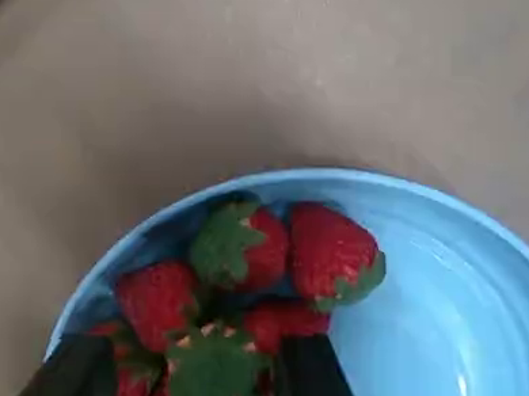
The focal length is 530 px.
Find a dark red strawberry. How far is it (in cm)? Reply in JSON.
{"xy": [338, 261], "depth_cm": 16.5}
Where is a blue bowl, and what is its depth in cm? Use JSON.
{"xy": [474, 342], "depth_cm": 19.2}
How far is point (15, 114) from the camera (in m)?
0.193
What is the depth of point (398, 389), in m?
0.198
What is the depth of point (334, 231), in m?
0.169
